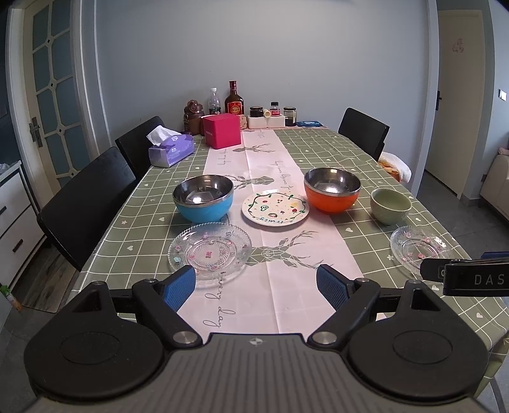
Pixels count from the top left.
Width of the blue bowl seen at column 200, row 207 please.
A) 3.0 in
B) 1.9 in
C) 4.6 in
C) 4.6 in
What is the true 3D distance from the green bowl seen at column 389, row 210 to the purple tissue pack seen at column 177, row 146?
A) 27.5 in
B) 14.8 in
A) 27.5 in
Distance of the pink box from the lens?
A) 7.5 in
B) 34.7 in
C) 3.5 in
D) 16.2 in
B) 34.7 in
